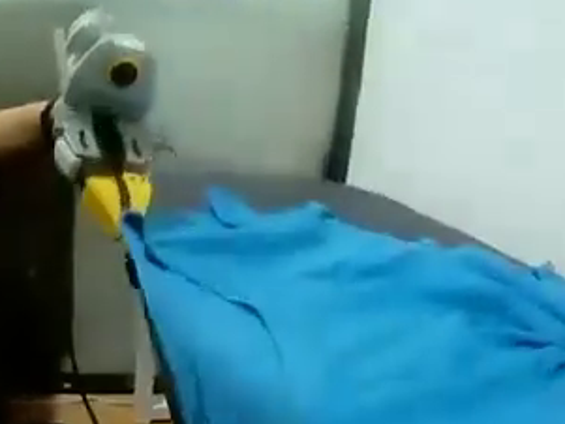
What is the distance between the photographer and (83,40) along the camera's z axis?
266mm

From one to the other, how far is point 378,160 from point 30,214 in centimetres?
98.9

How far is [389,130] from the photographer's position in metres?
1.078

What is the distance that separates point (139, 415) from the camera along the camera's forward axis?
42.31 inches

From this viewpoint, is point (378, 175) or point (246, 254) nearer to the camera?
point (246, 254)

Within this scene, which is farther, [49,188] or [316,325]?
[49,188]

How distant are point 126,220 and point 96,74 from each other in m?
0.123

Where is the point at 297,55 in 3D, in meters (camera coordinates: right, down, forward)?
(0.060, -0.469, 1.131)

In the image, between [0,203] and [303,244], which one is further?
[0,203]

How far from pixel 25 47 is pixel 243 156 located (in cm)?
68.4

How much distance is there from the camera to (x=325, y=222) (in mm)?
422

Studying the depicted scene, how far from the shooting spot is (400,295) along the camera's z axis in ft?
1.047

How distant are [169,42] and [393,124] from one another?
0.638 meters

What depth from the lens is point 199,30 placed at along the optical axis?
3.253ft

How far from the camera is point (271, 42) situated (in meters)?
1.086

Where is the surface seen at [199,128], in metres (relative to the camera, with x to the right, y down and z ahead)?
(-0.222, -0.235, 1.072)

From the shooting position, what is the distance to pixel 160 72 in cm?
98.1

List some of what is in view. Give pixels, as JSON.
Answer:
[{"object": "cloth", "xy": [430, 391]}]
